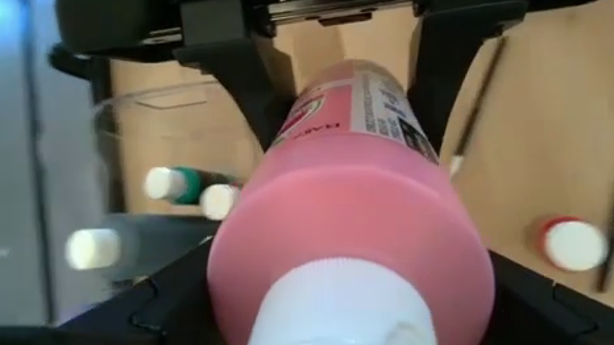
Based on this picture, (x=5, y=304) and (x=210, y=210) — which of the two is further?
(x=5, y=304)

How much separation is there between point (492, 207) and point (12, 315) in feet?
6.591

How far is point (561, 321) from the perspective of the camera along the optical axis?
0.203ft

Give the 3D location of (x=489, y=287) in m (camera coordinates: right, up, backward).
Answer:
(0.029, -0.019, -0.069)

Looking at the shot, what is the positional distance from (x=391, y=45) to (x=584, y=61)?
0.496 ft

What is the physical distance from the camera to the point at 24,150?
70.56 inches

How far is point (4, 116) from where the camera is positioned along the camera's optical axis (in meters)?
1.865

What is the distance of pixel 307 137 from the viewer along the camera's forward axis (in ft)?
0.277

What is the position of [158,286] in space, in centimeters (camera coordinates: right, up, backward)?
(-2.5, -1.9, -7.1)

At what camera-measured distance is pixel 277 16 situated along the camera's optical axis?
0.515ft

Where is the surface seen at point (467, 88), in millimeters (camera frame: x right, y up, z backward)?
(134, 70, -361)

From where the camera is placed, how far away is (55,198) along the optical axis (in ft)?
5.554

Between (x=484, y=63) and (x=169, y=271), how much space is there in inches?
13.64

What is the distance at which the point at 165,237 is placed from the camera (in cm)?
33.4

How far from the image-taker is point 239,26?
0.135 meters

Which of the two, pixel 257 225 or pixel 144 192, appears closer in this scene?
pixel 257 225

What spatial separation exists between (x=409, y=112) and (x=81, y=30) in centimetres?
10.9

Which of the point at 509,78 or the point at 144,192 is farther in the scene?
the point at 144,192

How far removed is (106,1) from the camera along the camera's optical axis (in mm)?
135

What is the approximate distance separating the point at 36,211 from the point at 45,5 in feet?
3.001

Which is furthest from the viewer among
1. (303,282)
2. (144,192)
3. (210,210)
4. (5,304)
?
(5,304)

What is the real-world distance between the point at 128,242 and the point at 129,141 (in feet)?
0.735

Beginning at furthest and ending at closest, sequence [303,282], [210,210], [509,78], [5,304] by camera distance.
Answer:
1. [5,304]
2. [509,78]
3. [210,210]
4. [303,282]
